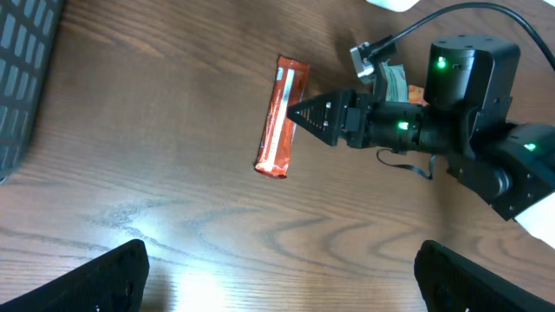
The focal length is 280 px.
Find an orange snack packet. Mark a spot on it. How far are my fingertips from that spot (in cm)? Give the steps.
Where the fingertips would meet: pixel (276, 256), depth: about 9.5 cm
Orange snack packet: pixel (291, 77), depth: about 42.7 cm
Ahead = object depth - fingertip depth = 42.7 - 9.5 = 33.2 cm
Right of the fingertips: about 2.0 cm
Down from the fingertips: about -15.4 cm
Straight-line distance = sqrt(ahead^2 + right^2 + down^2) = sqrt(33.2^2 + 2.0^2 + (-15.4)^2) = 36.7 cm
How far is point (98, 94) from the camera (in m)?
0.35
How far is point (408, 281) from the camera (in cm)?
50.6
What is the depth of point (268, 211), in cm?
42.0
